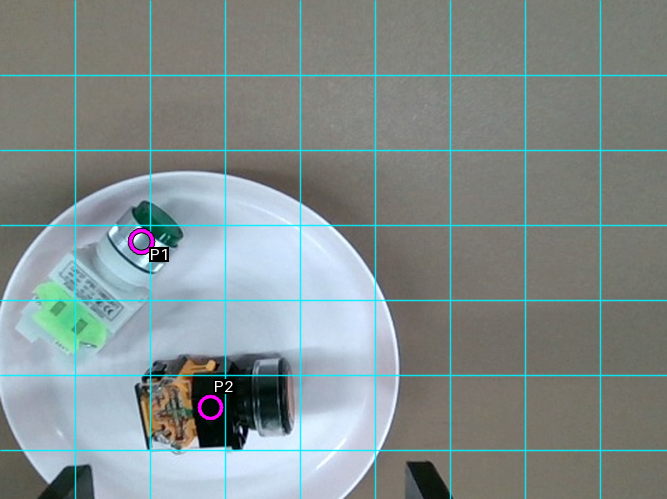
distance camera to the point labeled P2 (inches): 9
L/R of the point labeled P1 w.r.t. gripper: left
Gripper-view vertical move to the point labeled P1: up
